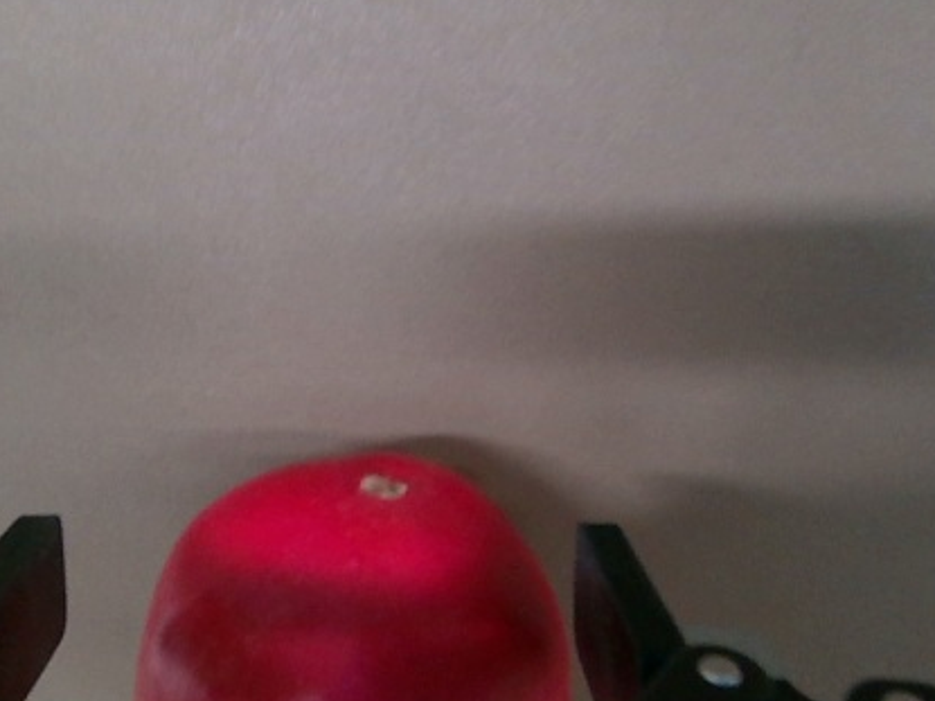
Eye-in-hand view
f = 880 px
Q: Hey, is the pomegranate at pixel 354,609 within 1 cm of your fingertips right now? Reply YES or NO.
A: NO.
